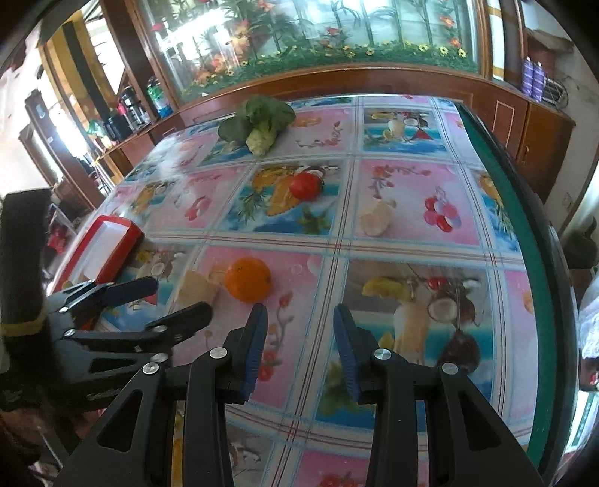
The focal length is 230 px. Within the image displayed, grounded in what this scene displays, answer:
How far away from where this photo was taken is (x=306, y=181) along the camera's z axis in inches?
8.67

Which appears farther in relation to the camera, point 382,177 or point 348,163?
point 348,163

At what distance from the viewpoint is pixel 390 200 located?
211 mm

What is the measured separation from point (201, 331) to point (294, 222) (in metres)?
0.13

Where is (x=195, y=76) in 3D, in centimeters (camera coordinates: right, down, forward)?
(-60.4, -102.8, 98.3)

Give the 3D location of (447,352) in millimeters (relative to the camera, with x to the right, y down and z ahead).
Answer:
(101, 69, 119)

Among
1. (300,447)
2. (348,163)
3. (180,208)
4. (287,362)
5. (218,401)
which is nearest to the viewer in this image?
(218,401)

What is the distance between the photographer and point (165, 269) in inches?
8.98

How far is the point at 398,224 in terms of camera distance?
0.19 m

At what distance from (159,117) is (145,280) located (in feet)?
5.03

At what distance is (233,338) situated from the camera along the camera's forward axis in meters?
0.09

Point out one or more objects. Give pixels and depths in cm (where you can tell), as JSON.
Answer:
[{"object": "orange", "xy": [248, 279], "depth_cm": 16.4}, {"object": "tray", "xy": [112, 244]}, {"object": "tomato", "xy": [305, 185], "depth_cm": 22.1}]

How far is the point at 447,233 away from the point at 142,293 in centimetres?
27.8

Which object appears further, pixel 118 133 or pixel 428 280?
pixel 118 133

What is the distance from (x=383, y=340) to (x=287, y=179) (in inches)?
8.14

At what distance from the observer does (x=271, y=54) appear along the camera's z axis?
0.86 m

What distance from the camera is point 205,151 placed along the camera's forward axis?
15.70 inches

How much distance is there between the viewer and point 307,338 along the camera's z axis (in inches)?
6.01
